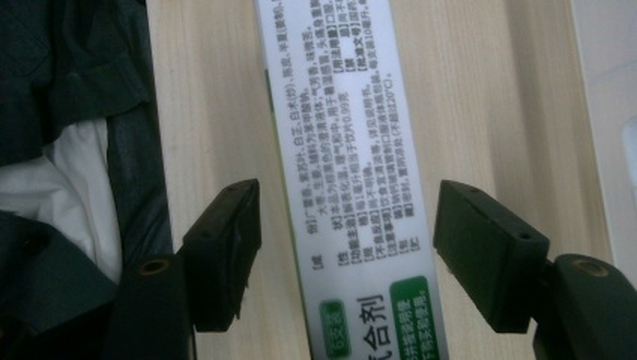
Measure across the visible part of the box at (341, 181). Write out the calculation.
Actual span: about 2.7 cm
Edge pixels: (288, 190), (418, 169)
Apparent span = sqrt((418 - 288)^2 + (190 - 169)^2) = 132 px
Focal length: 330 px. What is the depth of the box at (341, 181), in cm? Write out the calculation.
Distance from the camera = focal length * actual span / apparent span = 330 * 2.7 / 132 = 6.8 cm
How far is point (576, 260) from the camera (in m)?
0.065
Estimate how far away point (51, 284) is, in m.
0.208
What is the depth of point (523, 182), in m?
0.166
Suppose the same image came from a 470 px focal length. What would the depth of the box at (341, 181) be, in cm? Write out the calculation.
Distance from the camera = focal length * actual span / apparent span = 470 * 2.7 / 132 = 9.6 cm
